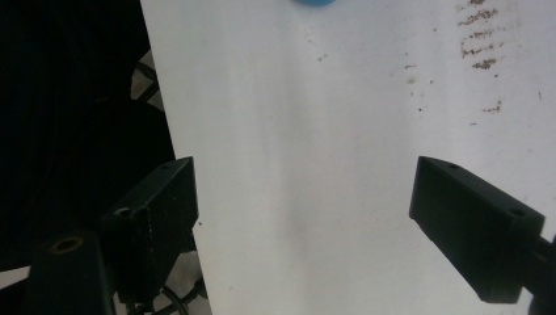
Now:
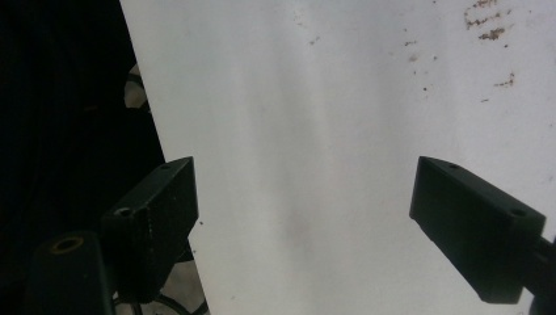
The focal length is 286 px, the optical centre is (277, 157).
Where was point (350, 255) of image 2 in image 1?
[341, 256]
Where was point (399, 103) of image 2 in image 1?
[395, 120]
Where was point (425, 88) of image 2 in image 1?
[420, 109]
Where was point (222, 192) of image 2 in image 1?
[227, 191]
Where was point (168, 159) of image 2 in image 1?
[178, 158]
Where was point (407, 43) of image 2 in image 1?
[407, 67]
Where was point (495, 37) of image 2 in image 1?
[486, 67]
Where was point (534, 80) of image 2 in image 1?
[518, 109]
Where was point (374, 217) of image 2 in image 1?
[365, 223]
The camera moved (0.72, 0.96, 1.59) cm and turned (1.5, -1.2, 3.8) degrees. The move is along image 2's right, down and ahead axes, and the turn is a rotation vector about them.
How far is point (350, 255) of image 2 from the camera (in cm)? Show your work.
Match in image 1: (341, 256)
Lens distortion: small
With the camera's turn undone = (341, 256) rotated by (-1.5, 1.2, -3.8) degrees = (355, 260)
Parallax in x = 355 - 350 = 5 px, too small to triangulate
Depth by eye ≈ 20.2 cm
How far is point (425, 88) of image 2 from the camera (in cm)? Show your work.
Match in image 1: (420, 109)
Lens distortion: small
With the camera's turn undone = (420, 109) rotated by (-1.5, 1.2, -3.8) degrees = (424, 107)
Parallax in y = 107 - 88 = 19 px
Pixels from centre = 107 - 157 = -50 px
Depth = (focal length · move down - pixels from centre · move ahead) / parallax = (286 · 0.96 - (-50) · 1.59) / 19 = (274.56 - (-79.5)) / 19 = 354.06 / 19 = 18.6 cm
